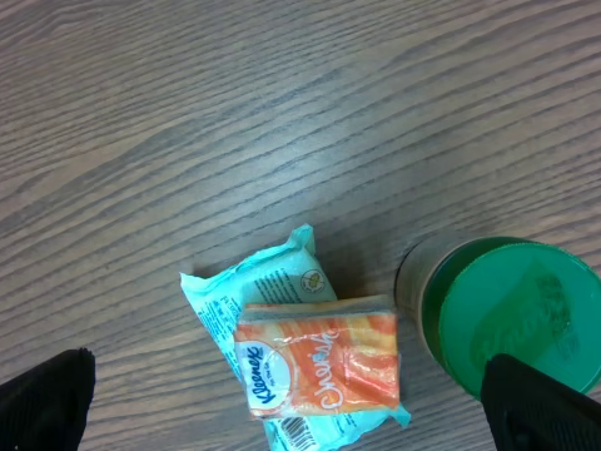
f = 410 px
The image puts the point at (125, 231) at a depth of 242 millimeters.
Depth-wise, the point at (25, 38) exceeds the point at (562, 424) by 172 millimeters.
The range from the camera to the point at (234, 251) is 240 millimeters.
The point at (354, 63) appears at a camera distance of 234 millimeters.
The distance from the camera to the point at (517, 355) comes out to 152 millimeters.
